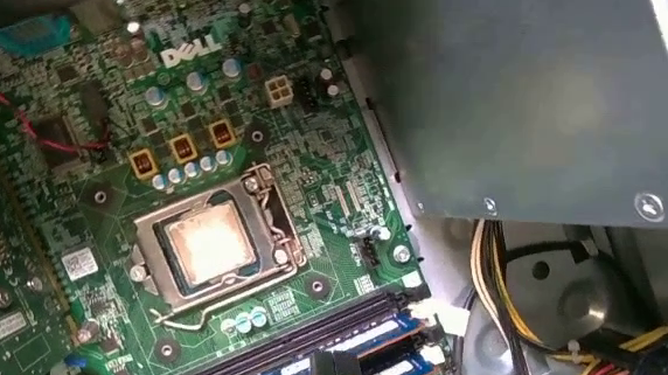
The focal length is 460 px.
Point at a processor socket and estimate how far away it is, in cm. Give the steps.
Position in the image: (213, 248)
Edge pixels: (147, 276), (287, 215)
Apparent size = √((287 - 147)² + (276 - 215)²) = 153 px
Actual size ≈ 6.9 cm
Distance = focal length × actual size / apparent size = 460 × 6.9 / 153 = 20.7 cm
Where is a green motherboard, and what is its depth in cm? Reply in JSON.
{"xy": [173, 199], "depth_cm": 20.8}
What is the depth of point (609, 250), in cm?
24.7
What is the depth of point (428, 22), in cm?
15.0
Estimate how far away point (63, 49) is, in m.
0.201
